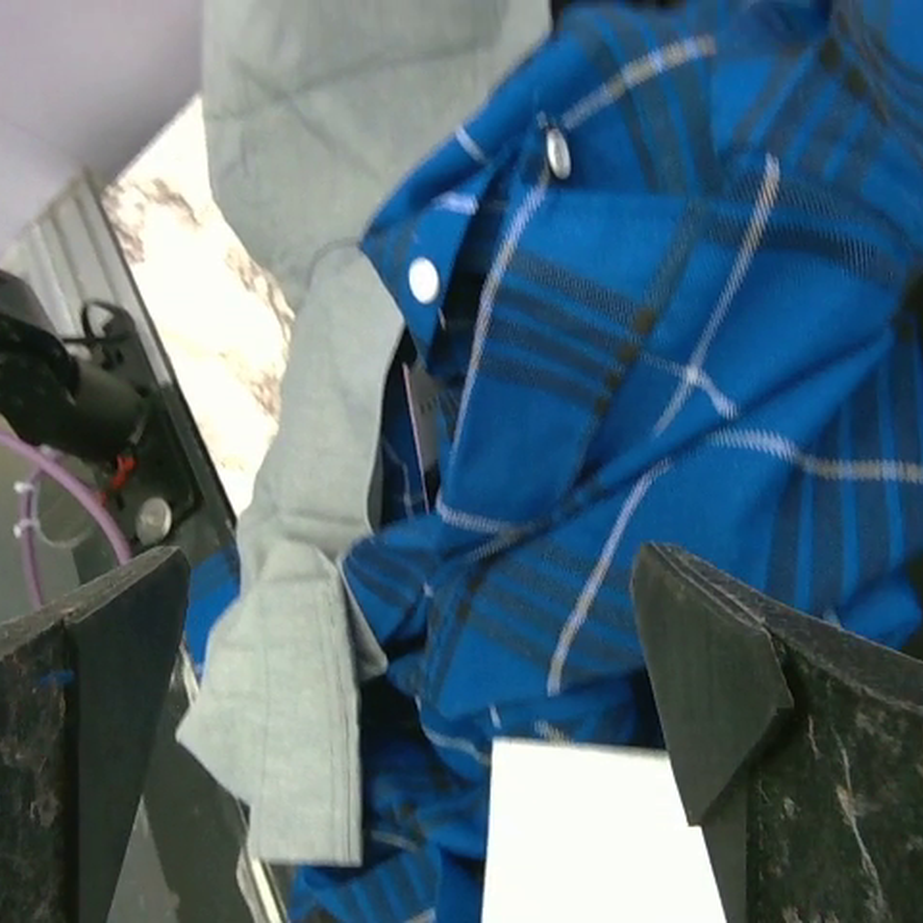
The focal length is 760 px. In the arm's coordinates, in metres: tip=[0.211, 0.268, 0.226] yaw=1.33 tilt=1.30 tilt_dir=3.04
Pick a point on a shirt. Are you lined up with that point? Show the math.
Shirt: at (691, 327)
Going straight down, the gripper lands at: (553, 625)
Gap right in the image ≈ 0.053 m
Gap up in the image ≈ 0.070 m
Image right, in the arm's axes = (cos(yaw), sin(yaw)) = (cos(1.33), sin(1.33)) = (0.238, 0.971)
Image up, in the arm's axes = (-sin(yaw), cos(yaw)) = (-0.971, 0.238)
Move = gap right × image right + gap up × image up = 0.053 × (0.238, 0.971) + 0.070 × (-0.971, 0.238) = (-0.055, 0.068) m
Goal = tip + move = (0.211, 0.268) + (-0.055, 0.068) = (0.156, 0.336) m
Distance to move = √((-0.055)² + 0.068²) = 0.087 m
Lined up (within 0.02 m)? 0.087 ≥ 0.02, so no
